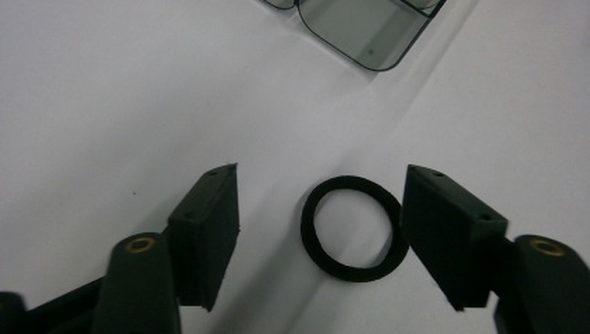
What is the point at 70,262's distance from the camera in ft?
0.380

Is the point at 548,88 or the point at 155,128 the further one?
the point at 548,88

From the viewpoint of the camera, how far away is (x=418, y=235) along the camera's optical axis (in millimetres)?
91

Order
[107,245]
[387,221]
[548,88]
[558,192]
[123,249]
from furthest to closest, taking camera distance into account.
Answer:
[548,88] → [558,192] → [387,221] → [107,245] → [123,249]

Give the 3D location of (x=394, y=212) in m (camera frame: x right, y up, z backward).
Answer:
(0.046, -0.021, -0.140)

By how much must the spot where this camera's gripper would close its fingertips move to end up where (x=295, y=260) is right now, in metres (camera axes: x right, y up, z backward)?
(-0.009, -0.033, -0.016)

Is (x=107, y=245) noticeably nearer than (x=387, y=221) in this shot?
Yes

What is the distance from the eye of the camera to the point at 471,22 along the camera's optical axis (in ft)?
0.634

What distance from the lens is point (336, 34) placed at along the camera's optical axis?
169 millimetres

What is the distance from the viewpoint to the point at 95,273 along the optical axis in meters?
0.116

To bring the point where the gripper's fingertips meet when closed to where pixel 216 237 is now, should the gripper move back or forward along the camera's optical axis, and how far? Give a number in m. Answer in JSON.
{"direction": "back", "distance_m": 0.038}

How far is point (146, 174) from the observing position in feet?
0.428

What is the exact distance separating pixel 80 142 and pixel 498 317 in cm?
15.7

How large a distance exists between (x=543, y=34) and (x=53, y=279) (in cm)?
30.2

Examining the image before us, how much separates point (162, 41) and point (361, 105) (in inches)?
4.21

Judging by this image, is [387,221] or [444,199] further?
[387,221]

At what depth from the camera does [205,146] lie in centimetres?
13.9

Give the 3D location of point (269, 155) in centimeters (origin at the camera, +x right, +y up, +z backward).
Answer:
(-1.2, 0.6, -14.2)

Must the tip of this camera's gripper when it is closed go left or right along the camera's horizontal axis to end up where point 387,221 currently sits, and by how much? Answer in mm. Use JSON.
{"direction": "right", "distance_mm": 34}

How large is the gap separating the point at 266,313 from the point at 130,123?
0.102m

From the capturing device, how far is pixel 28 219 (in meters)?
0.118

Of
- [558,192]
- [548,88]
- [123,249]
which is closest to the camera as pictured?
[123,249]

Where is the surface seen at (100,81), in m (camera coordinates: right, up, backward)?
(-0.091, 0.040, -0.140)

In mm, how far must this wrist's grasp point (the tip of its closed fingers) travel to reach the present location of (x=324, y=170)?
32

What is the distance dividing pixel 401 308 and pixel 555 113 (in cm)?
15.3

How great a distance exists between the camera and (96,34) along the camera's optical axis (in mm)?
147
